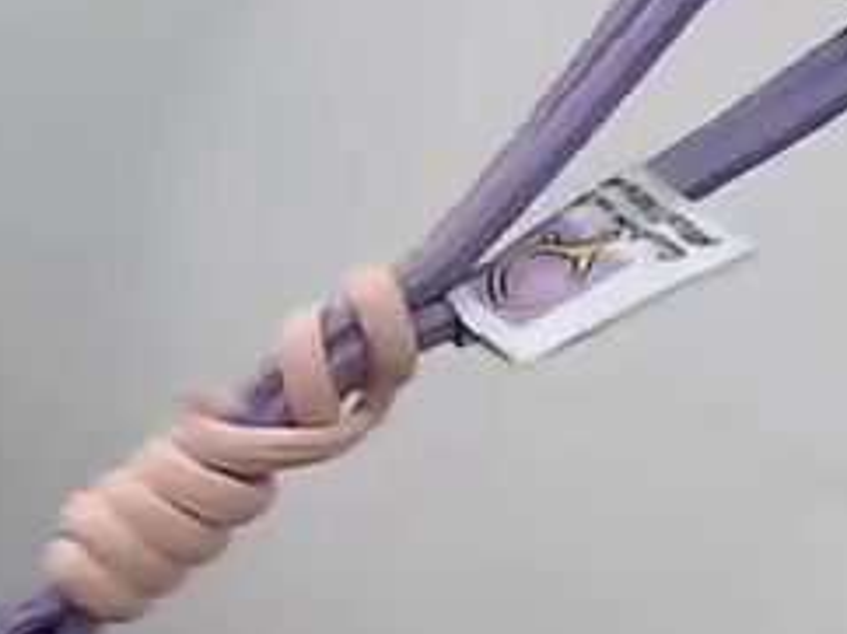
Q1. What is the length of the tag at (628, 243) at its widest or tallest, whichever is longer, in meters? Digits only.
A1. 0.034

